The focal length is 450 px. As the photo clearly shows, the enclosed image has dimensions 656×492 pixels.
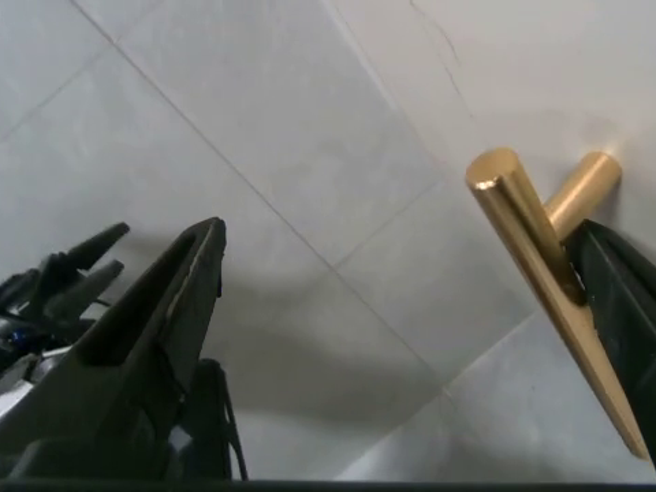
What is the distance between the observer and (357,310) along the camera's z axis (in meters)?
0.741

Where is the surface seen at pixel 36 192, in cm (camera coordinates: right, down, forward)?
(-34.8, -6.5, 56.1)

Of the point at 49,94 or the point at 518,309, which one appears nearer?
the point at 49,94

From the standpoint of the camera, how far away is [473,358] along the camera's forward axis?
851 millimetres

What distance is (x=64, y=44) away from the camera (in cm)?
50.1

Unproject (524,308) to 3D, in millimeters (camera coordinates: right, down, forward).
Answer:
(374, 119, 819)

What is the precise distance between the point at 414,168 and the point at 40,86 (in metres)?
0.469

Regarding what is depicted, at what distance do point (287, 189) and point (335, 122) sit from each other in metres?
0.112

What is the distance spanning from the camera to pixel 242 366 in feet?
2.453

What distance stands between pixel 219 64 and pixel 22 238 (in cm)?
32.5

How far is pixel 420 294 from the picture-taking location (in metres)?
0.750

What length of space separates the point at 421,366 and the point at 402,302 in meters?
0.161

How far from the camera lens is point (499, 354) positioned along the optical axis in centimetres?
84.1

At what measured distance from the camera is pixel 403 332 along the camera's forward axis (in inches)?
30.87

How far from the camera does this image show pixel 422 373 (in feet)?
2.763

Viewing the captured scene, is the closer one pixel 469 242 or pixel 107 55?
pixel 107 55
